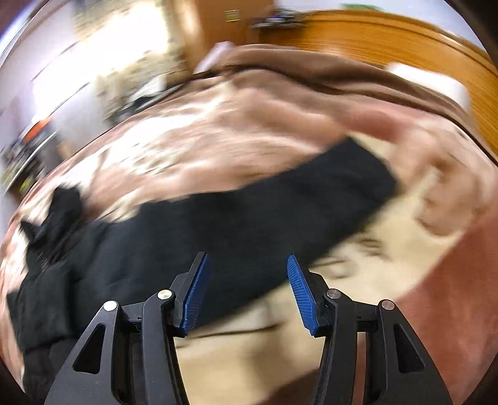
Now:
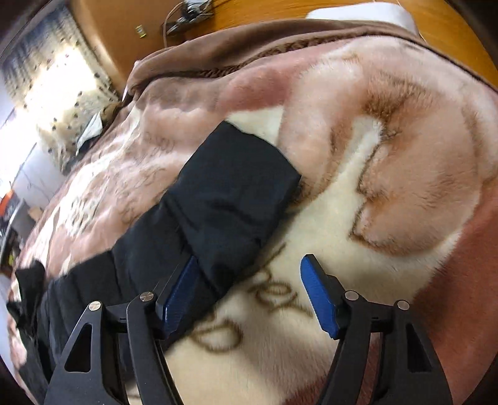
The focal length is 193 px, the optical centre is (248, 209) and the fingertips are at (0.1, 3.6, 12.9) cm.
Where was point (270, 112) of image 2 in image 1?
[380, 141]
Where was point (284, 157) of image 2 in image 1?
[388, 171]
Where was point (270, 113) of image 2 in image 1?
[380, 142]
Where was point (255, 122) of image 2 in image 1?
[369, 144]
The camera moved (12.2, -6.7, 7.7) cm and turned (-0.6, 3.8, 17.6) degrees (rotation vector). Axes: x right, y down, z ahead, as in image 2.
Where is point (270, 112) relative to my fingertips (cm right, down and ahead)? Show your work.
Same point in image 1: (380, 141)
Lens distortion: too large to triangulate
Estimated depth ≈ 15.2 cm
Right of the camera ≈ 1.9 cm
Down from the camera ≈ -8.5 cm
From the fingertips = (right, down, depth) − fingertips = (1.9, -8.5, 15.2) − (0.1, 3.6, 12.9) = (1.8, -12.1, 2.3) cm
Between the fingers? no
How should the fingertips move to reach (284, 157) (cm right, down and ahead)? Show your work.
Same point in image 1: (388, 171)
Lens distortion: too large to triangulate
Estimated depth ≈ 13.6 cm
Right of the camera ≈ 2.7 cm
Down from the camera ≈ -3.8 cm
From the fingertips = (right, down, depth) − fingertips = (2.7, -3.8, 13.6) − (0.1, 3.6, 12.9) = (2.6, -7.4, 0.7) cm
Between the fingers? no
